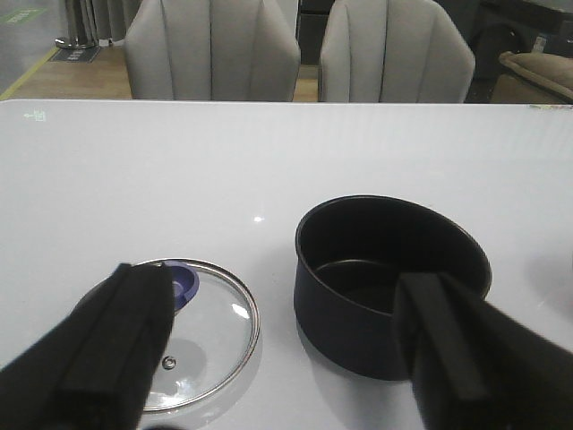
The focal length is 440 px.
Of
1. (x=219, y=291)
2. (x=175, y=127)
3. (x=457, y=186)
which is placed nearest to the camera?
(x=219, y=291)

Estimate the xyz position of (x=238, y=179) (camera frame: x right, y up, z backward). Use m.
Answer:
(-0.071, 0.023, -0.641)

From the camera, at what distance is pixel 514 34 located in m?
1.995

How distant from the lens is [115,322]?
0.283 ft

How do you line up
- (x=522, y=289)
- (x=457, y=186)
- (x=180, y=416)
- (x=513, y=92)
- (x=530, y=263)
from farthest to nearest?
(x=513, y=92)
(x=457, y=186)
(x=530, y=263)
(x=522, y=289)
(x=180, y=416)

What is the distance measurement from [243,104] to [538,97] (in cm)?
127.4

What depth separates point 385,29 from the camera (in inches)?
53.09

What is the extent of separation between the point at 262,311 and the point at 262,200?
20.0cm

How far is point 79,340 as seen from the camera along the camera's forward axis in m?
0.078

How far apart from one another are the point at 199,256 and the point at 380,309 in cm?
20.4

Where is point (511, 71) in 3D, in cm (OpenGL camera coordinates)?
(89.1, 49.2, -176.0)

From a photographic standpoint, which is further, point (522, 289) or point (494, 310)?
point (522, 289)

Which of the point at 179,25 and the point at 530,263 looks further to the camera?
the point at 179,25

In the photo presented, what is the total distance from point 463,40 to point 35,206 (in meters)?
1.217

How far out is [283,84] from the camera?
127.1 cm

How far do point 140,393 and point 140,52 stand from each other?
1.205m

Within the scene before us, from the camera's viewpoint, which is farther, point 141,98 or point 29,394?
point 141,98

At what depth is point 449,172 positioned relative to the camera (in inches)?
27.95

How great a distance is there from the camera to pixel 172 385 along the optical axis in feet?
1.181

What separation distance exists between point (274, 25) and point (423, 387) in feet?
4.152

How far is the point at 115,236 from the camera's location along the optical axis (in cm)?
51.4

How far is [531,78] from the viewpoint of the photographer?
5.466 feet

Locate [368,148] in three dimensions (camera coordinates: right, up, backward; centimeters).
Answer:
(14.1, 8.1, -76.3)
